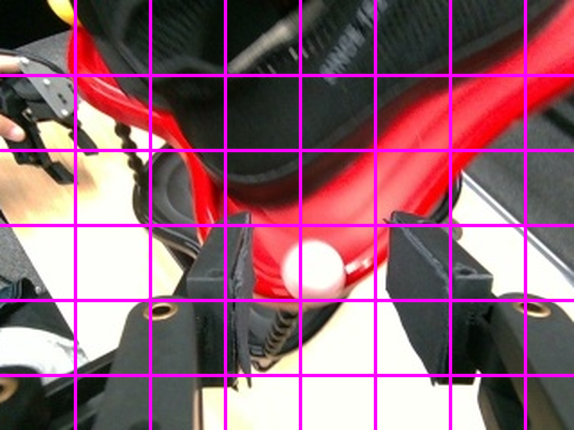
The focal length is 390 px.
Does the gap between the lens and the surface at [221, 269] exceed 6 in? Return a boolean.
false
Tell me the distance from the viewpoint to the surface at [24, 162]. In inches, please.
18 in
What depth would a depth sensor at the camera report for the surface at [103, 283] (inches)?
20 in
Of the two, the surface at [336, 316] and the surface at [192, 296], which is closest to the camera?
the surface at [192, 296]
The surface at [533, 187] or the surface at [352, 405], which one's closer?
the surface at [352, 405]
